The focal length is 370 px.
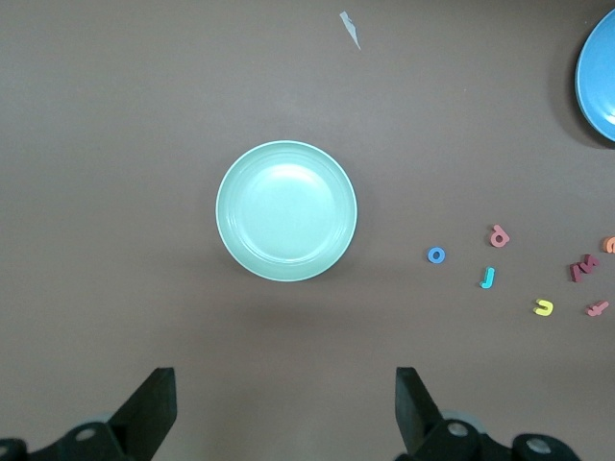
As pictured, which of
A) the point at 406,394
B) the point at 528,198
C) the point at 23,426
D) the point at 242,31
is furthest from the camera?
the point at 23,426

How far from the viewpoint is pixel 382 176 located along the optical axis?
0.541 m

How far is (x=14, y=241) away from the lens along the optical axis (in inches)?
21.48

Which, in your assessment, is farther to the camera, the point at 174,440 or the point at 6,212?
the point at 174,440

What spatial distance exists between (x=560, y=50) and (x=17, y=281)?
0.859 metres

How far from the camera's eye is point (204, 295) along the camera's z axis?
562mm

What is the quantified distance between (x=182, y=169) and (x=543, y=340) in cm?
61.1

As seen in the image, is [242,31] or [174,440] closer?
[242,31]

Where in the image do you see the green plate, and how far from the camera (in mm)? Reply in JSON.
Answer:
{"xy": [285, 210], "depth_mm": 540}

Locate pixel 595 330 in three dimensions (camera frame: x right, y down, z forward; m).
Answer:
(0.447, 0.151, 0.579)

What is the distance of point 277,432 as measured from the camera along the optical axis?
0.596 meters

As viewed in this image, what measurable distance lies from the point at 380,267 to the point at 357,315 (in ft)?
0.267

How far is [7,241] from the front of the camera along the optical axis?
545mm

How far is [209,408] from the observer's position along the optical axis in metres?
0.588

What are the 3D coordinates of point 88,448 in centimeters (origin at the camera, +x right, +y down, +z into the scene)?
(-5.9, 5.6, 9.8)

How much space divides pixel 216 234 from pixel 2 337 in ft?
1.211

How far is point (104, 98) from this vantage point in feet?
1.703

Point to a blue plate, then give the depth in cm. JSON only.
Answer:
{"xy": [600, 78], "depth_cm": 51.9}

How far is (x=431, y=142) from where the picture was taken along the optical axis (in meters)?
0.535
